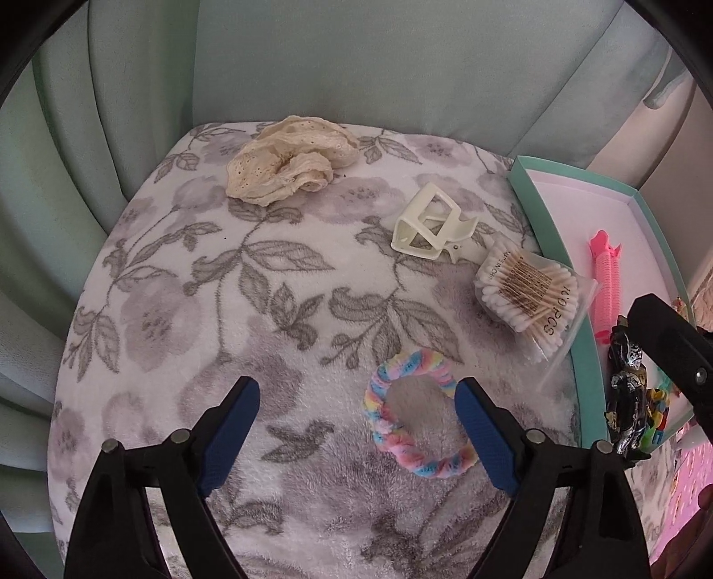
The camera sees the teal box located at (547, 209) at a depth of 6.9 inches.
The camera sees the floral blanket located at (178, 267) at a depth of 6.4 inches.
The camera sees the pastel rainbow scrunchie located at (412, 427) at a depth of 5.2 inches.
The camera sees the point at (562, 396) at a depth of 5.6 inches.
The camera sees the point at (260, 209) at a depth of 7.6 inches.
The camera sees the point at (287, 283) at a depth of 6.5 inches.
